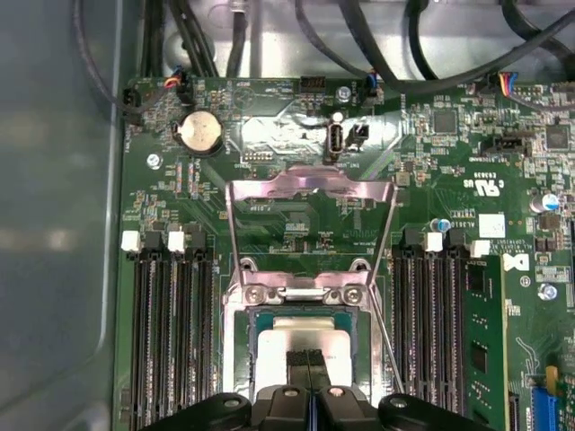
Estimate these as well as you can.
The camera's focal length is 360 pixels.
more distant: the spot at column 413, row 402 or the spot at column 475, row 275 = spot at column 475, row 275
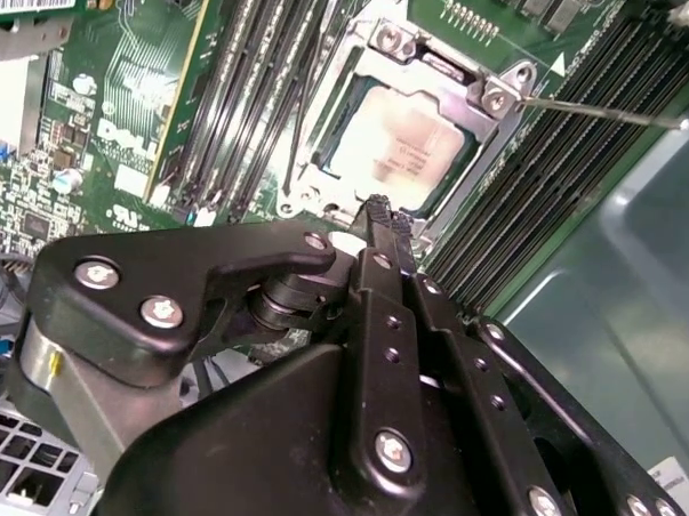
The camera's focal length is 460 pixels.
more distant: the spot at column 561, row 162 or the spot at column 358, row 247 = spot at column 561, row 162
